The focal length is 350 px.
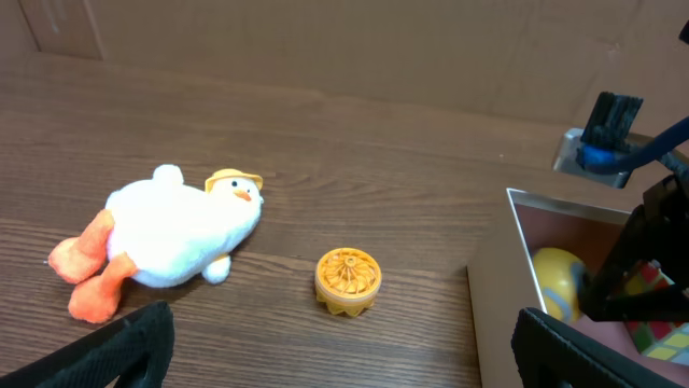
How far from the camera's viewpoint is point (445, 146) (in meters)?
0.500

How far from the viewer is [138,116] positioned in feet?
1.518

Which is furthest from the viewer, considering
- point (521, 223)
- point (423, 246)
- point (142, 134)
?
point (142, 134)

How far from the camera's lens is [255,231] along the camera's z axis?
32.7cm

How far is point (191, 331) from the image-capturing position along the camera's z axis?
0.804ft

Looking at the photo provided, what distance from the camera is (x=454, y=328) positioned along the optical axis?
10.75 inches

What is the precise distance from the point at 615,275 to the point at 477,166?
0.265 m

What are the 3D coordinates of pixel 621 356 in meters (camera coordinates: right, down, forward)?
(0.053, 0.031, 0.067)

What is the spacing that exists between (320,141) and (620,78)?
19.36 inches

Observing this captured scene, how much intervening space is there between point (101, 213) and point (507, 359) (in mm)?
276

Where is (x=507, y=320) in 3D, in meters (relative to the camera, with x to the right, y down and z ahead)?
(0.102, 0.079, 0.219)

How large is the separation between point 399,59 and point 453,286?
0.385 metres

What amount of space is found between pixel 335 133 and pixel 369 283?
0.273 m

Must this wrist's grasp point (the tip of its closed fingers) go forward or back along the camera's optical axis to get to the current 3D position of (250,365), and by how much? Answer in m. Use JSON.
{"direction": "forward", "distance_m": 0.136}

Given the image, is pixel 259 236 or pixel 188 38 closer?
pixel 259 236

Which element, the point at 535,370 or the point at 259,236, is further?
the point at 259,236

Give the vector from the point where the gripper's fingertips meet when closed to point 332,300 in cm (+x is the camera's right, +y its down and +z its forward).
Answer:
(-0.9, 4.3, 16.2)

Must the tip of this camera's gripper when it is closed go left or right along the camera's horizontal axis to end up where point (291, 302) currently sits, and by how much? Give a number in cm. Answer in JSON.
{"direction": "left", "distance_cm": 4.2}

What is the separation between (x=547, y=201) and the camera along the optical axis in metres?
0.267

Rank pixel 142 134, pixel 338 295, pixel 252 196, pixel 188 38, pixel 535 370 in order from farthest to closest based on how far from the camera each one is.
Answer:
pixel 188 38, pixel 142 134, pixel 252 196, pixel 338 295, pixel 535 370

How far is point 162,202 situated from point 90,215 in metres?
0.131

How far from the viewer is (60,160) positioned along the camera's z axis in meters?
0.374

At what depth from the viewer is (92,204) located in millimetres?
329

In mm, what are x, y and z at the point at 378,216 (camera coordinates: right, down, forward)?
(34, 21, 365)

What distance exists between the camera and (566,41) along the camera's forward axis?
1.713ft

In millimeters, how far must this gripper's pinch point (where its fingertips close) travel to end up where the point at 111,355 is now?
53

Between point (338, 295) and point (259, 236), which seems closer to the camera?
point (338, 295)
